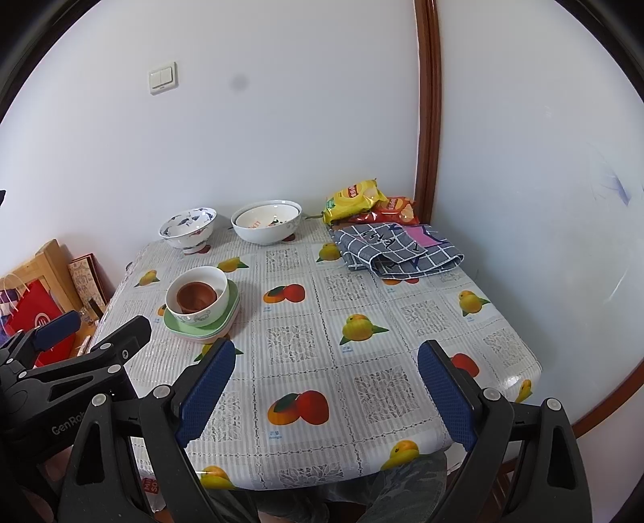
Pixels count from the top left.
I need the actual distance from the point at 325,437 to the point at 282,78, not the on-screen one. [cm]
82.2
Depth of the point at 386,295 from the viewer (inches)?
19.1
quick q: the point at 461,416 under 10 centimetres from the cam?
yes
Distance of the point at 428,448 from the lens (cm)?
25.4
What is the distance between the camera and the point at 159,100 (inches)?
18.3
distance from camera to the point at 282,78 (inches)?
21.1
